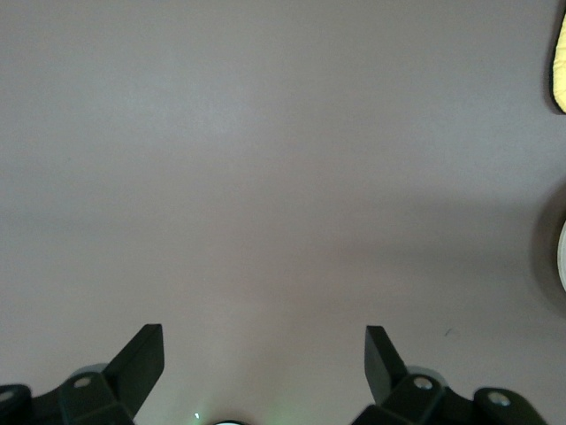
**Question:** Can you estimate how far the spot at pixel (89, 290) is from the spot at pixel (123, 305) in m? Just the number.
**Answer:** 0.069

**Question:** Can you estimate how far the spot at pixel (75, 189) is from the spot at pixel (202, 198) in m? Just the number.
**Answer:** 0.232

**Question:** Can you estimate how far the spot at pixel (131, 204) is from the spot at pixel (275, 382) in m? Just the number.
**Answer:** 0.434

**Question:** Which of the spot at pixel (75, 189) and the spot at pixel (28, 408) is the camera farther from?
**Answer:** spot at pixel (75, 189)

**Question:** How much distance separates the camera from the spot at pixel (202, 198) in m? Just the number.
**Answer:** 0.604

**Question:** how about the spot at pixel (89, 290), is it farther than 0.3 meters from the camera
**Answer:** yes

